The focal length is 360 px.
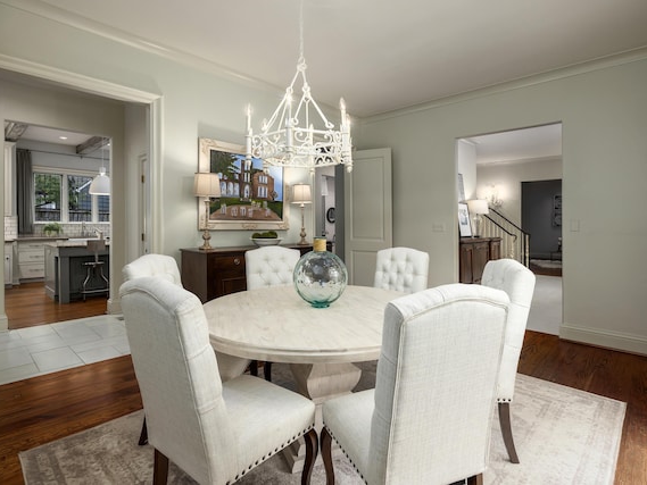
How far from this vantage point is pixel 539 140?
6.66 m

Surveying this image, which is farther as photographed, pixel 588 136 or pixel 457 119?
pixel 457 119

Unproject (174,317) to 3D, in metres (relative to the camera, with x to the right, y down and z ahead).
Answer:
(-0.42, 0.21, 1.05)

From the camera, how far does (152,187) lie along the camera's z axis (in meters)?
3.34

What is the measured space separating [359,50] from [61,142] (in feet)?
22.9

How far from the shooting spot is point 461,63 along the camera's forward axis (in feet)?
11.1

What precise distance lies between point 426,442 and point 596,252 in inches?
130

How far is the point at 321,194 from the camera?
8.75m

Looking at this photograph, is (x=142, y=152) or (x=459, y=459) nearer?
(x=459, y=459)

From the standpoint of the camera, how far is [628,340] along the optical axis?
3.19 meters

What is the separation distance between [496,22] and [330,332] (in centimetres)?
267

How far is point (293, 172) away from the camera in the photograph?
172 inches

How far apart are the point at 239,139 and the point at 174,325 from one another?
3193 millimetres

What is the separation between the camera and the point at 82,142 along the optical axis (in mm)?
7373

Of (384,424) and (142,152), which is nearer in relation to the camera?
(384,424)

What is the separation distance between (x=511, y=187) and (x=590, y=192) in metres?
6.18

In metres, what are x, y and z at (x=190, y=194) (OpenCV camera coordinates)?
(-1.28, -0.46, 3.55)

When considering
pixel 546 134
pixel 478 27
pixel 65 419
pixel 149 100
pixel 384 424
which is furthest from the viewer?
pixel 546 134

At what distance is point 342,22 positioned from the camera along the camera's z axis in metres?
2.70

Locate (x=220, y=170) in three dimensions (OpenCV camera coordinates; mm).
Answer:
(-1043, -728, 3725)

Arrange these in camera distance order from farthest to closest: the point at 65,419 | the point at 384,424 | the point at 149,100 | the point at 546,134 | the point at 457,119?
the point at 546,134 > the point at 457,119 > the point at 149,100 > the point at 65,419 > the point at 384,424

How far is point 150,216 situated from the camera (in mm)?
3369

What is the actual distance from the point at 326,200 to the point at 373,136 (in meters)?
4.06
